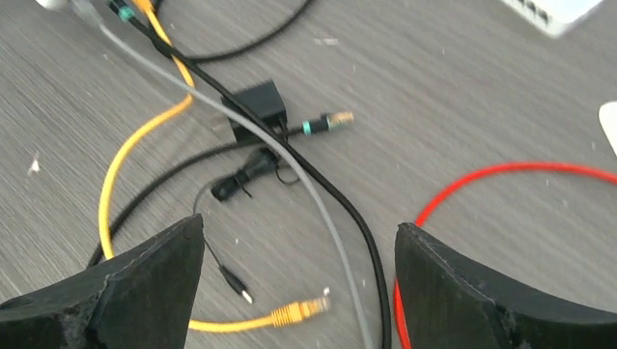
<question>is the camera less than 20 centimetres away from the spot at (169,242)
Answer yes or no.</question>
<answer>yes</answer>
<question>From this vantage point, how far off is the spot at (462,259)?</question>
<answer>10.3 centimetres</answer>
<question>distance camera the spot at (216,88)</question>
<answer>37.5 centimetres</answer>
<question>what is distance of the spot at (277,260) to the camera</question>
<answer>32.5 centimetres</answer>
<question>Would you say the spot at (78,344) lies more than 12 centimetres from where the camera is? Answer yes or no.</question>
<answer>no</answer>
